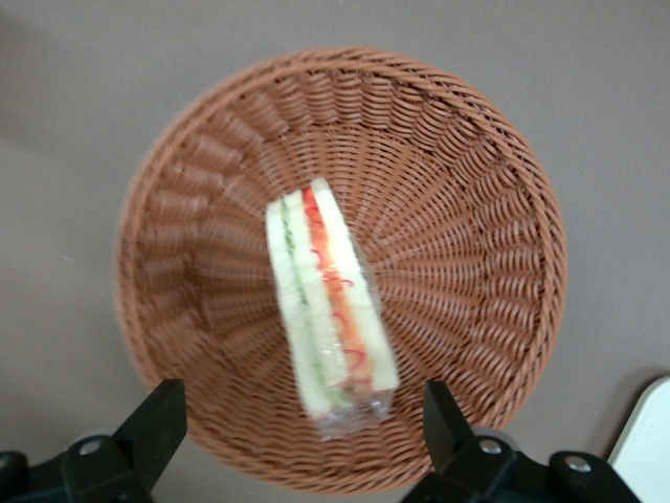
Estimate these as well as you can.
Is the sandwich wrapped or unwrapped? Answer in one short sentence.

The sandwich is wrapped in clear plastic.

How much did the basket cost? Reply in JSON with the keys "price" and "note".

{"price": null, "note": "The photo doesn't show what the basket cost, so I can't tell."}

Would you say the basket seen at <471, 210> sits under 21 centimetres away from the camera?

No.

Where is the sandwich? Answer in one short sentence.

The sandwich is in the woven basket.

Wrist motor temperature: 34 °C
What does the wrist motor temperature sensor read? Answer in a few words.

34 °C

